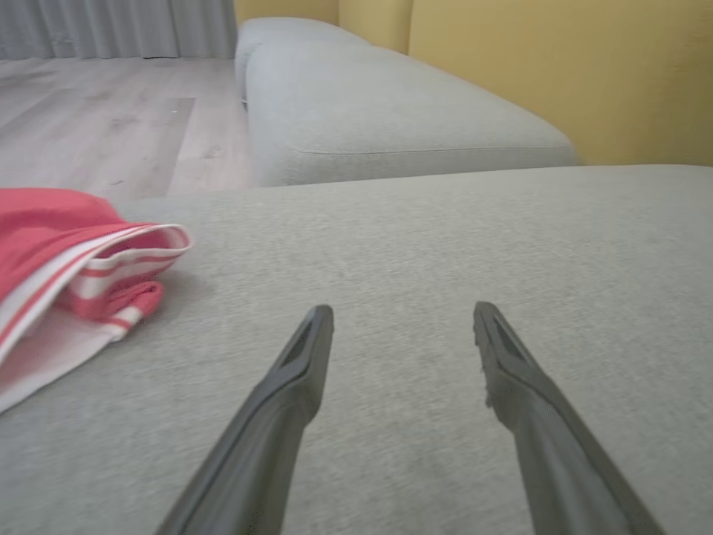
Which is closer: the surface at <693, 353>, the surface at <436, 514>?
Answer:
the surface at <436, 514>
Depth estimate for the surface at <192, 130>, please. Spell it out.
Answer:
one hundred sixty-five centimetres
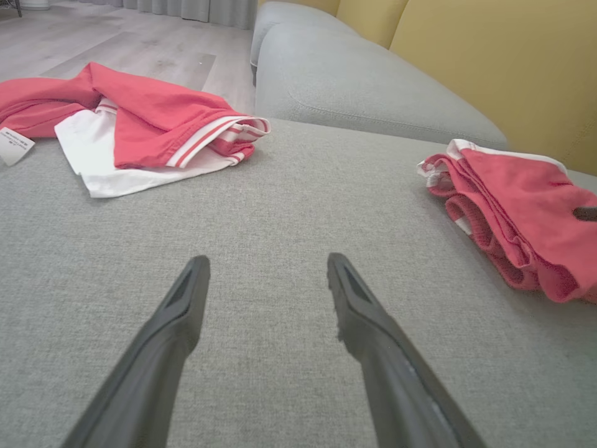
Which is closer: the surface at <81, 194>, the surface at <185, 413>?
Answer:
the surface at <185, 413>
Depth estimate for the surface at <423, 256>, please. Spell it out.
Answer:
twenty-four centimetres
